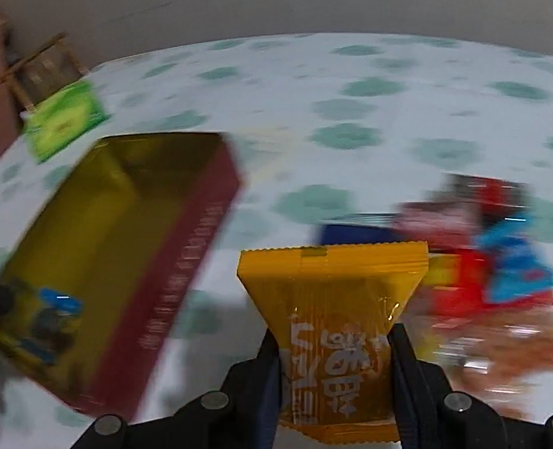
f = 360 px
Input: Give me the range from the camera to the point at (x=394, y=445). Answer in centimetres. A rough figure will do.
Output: 16 centimetres
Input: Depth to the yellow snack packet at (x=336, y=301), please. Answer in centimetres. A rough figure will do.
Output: 11 centimetres
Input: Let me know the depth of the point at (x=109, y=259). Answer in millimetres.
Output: 306 millimetres
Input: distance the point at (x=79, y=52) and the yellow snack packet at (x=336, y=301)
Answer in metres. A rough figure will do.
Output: 2.05 metres
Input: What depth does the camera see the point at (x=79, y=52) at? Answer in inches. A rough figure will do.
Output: 62 inches
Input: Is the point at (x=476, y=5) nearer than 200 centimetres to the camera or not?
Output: yes
